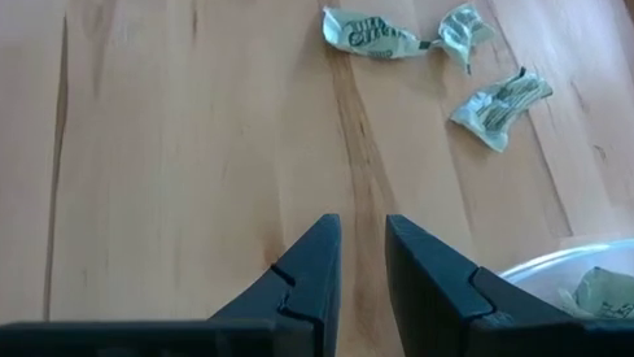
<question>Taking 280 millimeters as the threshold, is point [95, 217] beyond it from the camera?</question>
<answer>Nope</answer>
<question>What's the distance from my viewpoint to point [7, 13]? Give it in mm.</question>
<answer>184 millimeters</answer>
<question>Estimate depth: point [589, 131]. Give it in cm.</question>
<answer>23.0 centimeters</answer>
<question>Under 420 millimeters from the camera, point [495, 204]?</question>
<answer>Yep</answer>
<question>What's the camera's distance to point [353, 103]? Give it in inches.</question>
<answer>8.1 inches</answer>
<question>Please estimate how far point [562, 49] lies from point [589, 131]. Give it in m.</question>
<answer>0.054 meters</answer>
